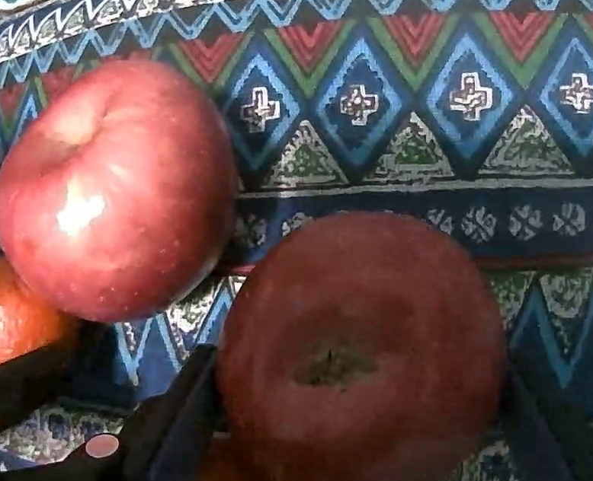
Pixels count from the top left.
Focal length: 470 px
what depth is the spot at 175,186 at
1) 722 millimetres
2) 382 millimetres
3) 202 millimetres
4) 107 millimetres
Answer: 4)
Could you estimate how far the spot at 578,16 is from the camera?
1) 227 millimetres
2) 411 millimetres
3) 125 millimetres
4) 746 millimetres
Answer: 3)
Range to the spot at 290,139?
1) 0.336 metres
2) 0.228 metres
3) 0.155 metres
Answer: 3)
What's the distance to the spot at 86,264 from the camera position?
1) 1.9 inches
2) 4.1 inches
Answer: 2)
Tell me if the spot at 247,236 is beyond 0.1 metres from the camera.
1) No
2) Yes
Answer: 2)
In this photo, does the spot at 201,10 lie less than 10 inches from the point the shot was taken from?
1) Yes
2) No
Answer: 1)
